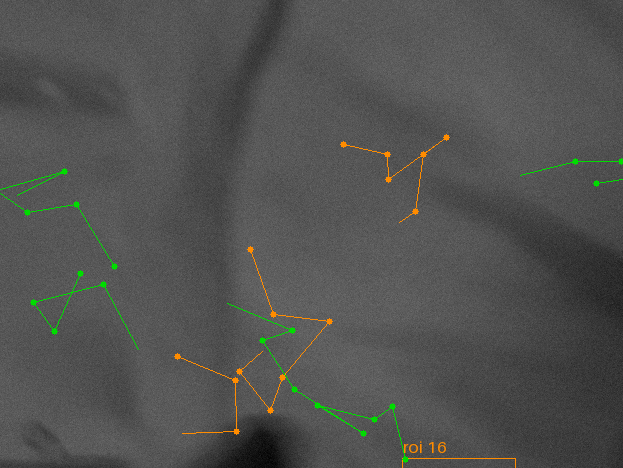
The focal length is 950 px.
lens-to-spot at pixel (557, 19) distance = 0.232 m
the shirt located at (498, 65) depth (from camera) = 0.239 m
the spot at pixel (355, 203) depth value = 0.257 m
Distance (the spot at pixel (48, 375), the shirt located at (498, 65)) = 0.159 m
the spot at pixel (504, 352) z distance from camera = 0.247 m
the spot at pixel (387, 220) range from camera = 0.254 m
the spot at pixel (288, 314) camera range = 0.267 m
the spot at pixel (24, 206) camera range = 0.293 m
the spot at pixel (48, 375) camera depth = 0.295 m
